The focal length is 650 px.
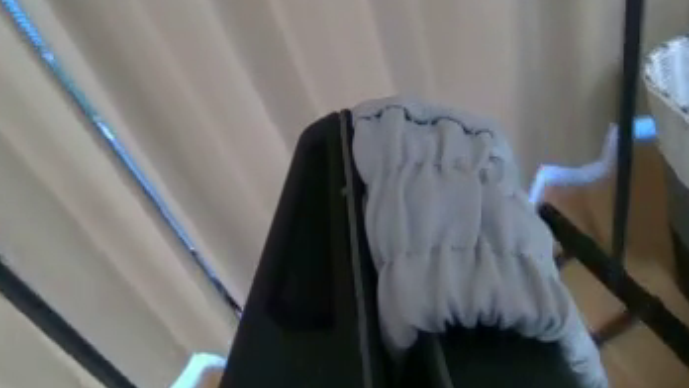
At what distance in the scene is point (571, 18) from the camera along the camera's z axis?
101.7cm

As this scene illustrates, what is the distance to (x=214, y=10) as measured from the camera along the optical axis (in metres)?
0.744

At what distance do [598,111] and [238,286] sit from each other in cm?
72.2

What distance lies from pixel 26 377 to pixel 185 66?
64.4cm

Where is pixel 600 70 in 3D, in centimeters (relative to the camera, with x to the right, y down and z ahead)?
(43.6, -21.6, 111.6)

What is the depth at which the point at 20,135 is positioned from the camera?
2.611 feet

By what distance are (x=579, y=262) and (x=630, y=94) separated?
0.464 m

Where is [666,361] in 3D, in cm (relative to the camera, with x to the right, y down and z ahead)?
(51.8, 27.0, 108.1)

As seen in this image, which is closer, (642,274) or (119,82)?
(119,82)

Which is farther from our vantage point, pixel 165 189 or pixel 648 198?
pixel 648 198

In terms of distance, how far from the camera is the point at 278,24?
2.823ft

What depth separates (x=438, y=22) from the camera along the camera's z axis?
0.952m

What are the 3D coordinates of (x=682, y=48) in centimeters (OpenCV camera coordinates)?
(47.4, -20.8, 91.9)

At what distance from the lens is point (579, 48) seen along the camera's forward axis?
3.499 feet

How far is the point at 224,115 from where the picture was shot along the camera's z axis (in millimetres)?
895

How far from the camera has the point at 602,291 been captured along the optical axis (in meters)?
1.178

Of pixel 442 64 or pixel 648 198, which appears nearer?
pixel 442 64

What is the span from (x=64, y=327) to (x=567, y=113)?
36.33 inches

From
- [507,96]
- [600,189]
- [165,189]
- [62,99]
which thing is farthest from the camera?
[600,189]

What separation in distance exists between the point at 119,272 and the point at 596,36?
87.0 cm

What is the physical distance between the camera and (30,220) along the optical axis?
2.871ft

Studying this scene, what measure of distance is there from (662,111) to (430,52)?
0.333 m

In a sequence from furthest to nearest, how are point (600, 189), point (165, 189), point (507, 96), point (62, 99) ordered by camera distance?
point (600, 189) > point (507, 96) > point (165, 189) > point (62, 99)
